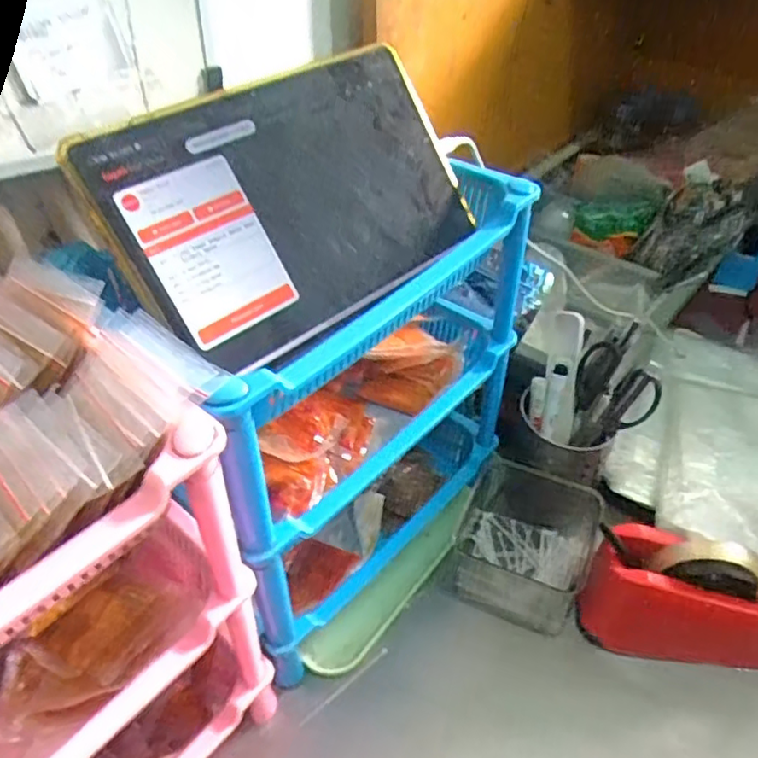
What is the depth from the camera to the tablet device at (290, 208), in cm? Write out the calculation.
Opposite edges: (118, 269), (419, 97)
Actual span across the line of sight ≈ 22.8 cm
Span in pixels = √((419 − 118)² + (269 − 97)²) = 347 px
Focal length ≈ 620 px
Depth = focal length × actual span / span in pixels = 620 × 22.8 / 347 = 40.7 cm
